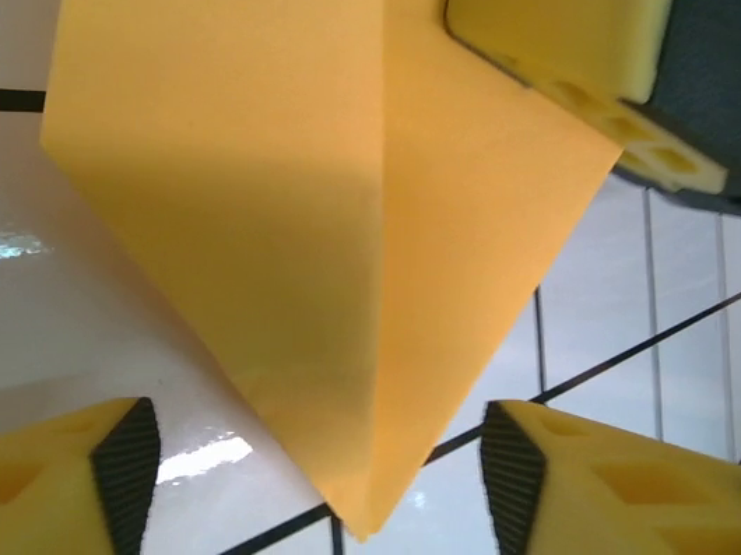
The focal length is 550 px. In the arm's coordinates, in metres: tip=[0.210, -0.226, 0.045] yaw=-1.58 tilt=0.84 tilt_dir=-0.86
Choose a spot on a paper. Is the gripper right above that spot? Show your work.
Paper: at (350, 202)
Where the gripper would land: (213, 384)
Error right in the image ~ -0.001 m
Error up in the image ~ 0.038 m
Image right, in the arm's axes = (cos(yaw), sin(yaw)) = (cos(-1.58), sin(-1.58)) = (-0.009, -1.000)
Image up, in the arm's axes = (-sin(yaw), cos(yaw)) = (1.000, -0.009)
Move = error right * image right + error up * image up = -0.001 * (-0.009, -1.000) + 0.038 * (1.000, -0.009) = (0.038, 0.001) m
Goal = tip + move = (0.210, -0.226) + (0.038, 0.001) = (0.248, -0.225) m
Distance to move = sqrt(0.038**2 + 0.001**2) = 0.038 m
Lined up (within 0.02 m)? 0.038 >= 0.02, so no
